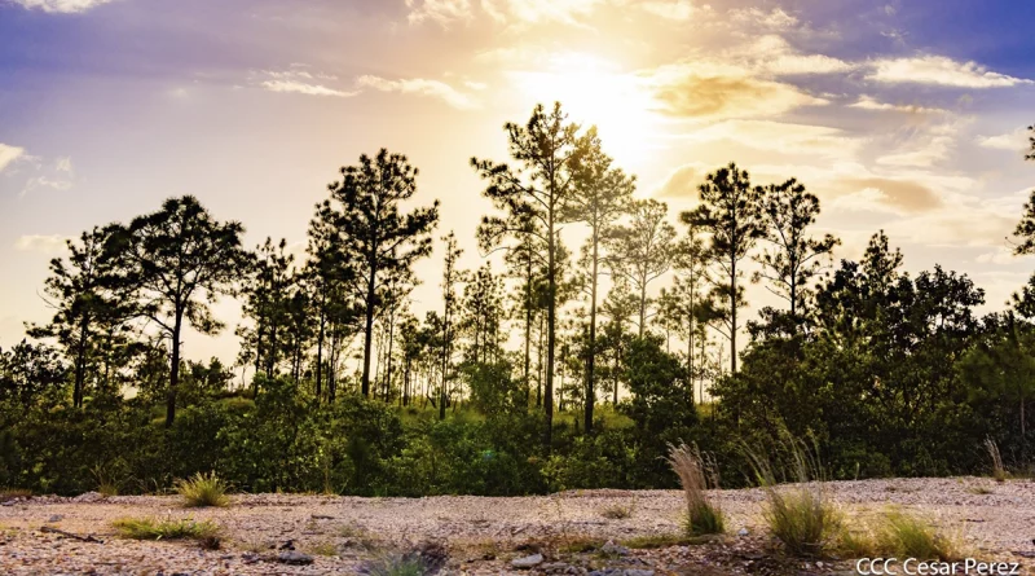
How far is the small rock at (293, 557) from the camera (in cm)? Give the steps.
Edge pixels: (276, 557), (313, 558)
Actual size ≈ 34.6 cm
Apparent size = √((313 − 276)² + (558 − 557)²) = 37 px
Focal length ≈ 680 px
Depth = focal length × actual size ÷ apparent size = 680 × 34.6 ÷ 37 = 635.9 cm
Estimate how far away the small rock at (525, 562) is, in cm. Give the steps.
Edge pixels: (510, 565), (544, 558)
Actual size ≈ 32.2 cm
Apparent size = √((544 − 510)² + (565 − 558)²) = 35 px
Depth = focal length × actual size ÷ apparent size = 680 × 32.2 ÷ 35 = 625.6 cm
